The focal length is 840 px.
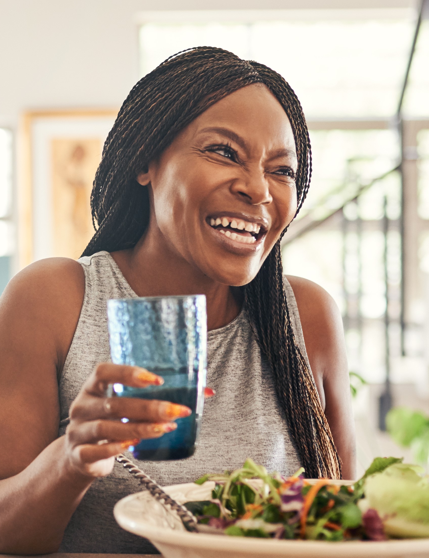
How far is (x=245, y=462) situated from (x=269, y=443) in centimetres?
26

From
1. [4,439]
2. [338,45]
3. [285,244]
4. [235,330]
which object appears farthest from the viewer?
[338,45]

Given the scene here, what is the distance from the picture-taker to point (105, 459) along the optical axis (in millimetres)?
784

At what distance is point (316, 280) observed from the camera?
19.3 feet

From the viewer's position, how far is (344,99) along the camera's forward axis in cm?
588

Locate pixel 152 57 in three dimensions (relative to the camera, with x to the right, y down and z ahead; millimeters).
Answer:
(-433, -1557, 5903)

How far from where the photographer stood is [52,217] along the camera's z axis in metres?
5.78

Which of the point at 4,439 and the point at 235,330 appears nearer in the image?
the point at 4,439

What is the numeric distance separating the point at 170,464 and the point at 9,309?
313 millimetres

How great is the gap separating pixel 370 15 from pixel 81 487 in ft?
17.5

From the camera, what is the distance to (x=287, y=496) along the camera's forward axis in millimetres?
754

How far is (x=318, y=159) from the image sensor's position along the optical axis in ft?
19.4

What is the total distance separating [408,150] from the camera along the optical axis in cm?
569

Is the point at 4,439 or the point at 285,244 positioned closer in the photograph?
the point at 4,439

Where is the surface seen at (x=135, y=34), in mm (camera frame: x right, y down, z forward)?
(-536, -1655, 5689)

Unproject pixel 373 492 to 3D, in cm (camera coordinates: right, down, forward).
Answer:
(14, 19, 73)

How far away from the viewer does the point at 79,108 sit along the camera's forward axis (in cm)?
569

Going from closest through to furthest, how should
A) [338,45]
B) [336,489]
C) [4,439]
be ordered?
[336,489]
[4,439]
[338,45]

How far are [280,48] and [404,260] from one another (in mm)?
2343

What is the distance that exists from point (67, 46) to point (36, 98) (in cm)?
41

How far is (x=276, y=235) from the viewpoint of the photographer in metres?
1.29

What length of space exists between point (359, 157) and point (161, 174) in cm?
461

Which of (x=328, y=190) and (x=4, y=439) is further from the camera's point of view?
(x=328, y=190)
